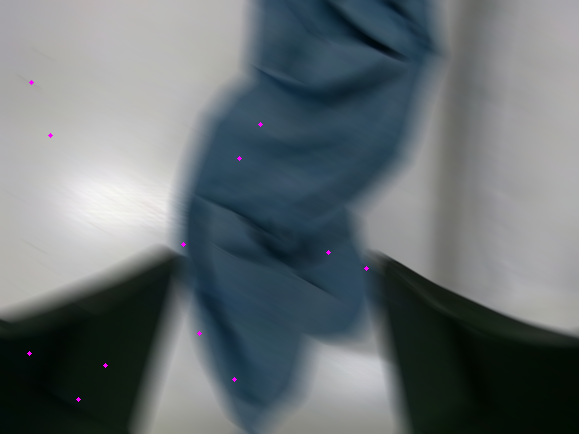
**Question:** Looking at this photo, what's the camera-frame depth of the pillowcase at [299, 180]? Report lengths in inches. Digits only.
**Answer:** 14.3

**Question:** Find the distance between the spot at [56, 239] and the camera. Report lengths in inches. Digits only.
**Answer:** 14.4

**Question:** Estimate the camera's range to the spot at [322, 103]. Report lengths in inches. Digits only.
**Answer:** 15.3

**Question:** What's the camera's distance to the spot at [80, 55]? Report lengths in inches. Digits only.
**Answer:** 14.5

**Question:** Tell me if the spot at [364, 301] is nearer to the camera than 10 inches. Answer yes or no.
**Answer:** no

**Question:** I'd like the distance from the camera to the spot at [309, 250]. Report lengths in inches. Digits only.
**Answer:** 14.7

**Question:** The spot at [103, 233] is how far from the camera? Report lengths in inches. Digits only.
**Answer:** 14.7

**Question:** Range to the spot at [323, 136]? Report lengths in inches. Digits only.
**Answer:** 14.5

